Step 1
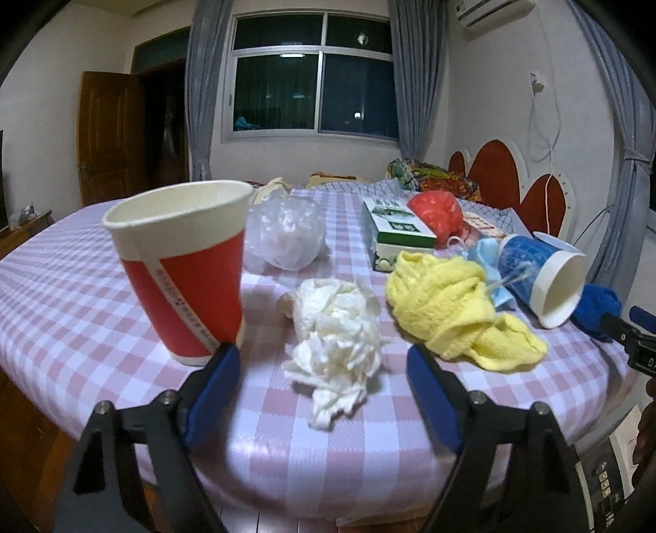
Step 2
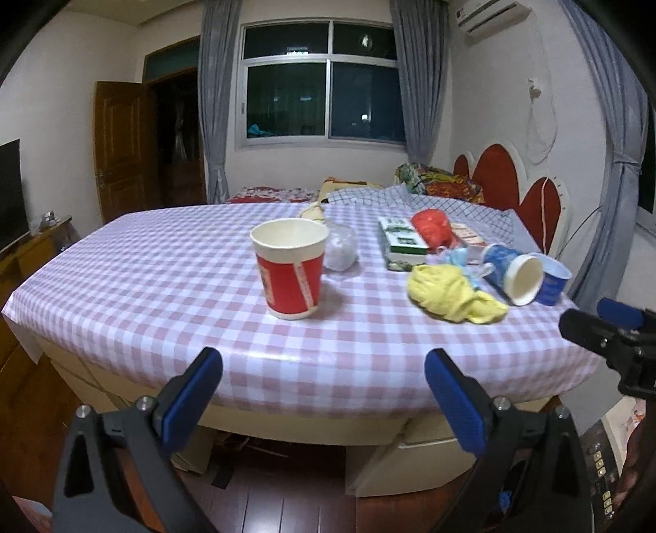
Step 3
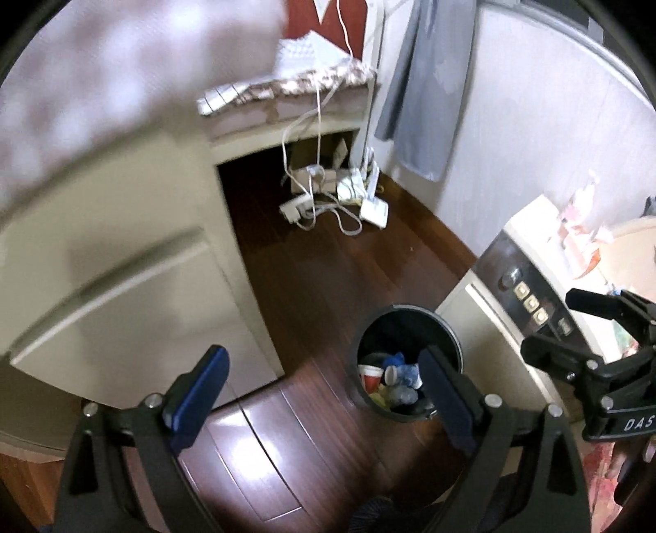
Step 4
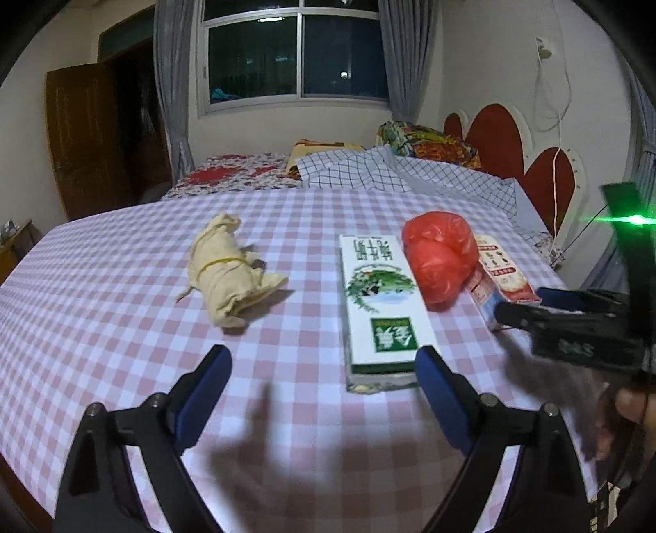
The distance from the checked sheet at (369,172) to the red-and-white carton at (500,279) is 37.0 inches.
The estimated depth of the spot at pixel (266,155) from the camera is 64.6 inches.
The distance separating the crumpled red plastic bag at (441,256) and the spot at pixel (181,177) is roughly 86.1 inches.
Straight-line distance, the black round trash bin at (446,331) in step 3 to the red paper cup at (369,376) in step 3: 7.9 inches.
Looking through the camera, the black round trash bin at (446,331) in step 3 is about 18.3 inches away.
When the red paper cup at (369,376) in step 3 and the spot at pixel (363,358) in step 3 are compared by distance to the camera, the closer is the red paper cup at (369,376) in step 3.
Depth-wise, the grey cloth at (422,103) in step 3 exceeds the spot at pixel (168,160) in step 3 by 15.8 inches.
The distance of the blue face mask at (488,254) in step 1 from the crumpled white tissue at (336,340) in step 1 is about 5.7 inches.
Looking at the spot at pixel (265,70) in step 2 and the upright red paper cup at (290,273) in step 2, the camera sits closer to the upright red paper cup at (290,273) in step 2.
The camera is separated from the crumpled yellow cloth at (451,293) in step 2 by 8.6 inches.
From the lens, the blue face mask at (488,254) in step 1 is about 6.3 inches away.
